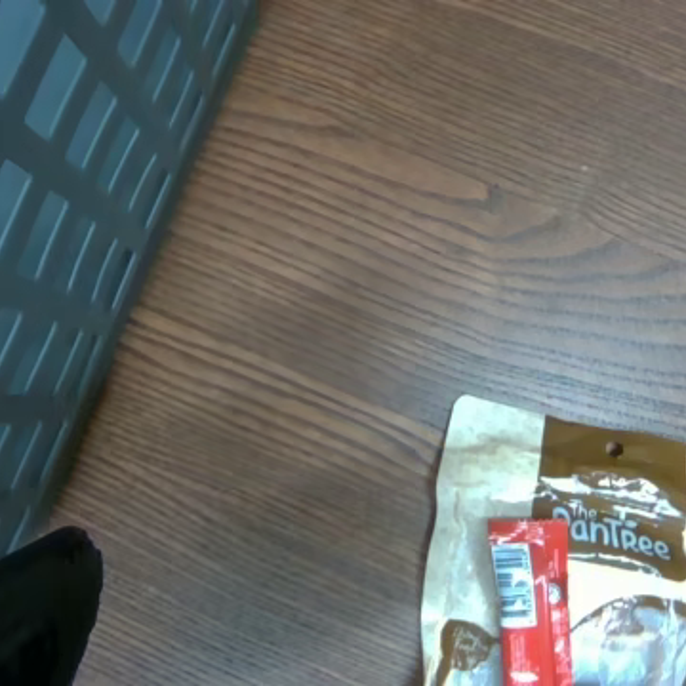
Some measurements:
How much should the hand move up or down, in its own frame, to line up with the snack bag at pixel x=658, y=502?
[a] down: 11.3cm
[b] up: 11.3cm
a
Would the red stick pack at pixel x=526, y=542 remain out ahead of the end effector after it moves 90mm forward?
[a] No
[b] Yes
b
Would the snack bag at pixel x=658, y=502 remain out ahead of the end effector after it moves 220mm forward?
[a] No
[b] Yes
a
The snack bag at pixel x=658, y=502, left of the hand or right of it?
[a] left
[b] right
b
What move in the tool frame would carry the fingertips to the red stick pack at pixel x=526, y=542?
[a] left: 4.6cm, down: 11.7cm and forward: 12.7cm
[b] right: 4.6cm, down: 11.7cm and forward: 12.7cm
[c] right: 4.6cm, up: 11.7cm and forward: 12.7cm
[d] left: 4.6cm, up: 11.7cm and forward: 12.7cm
b
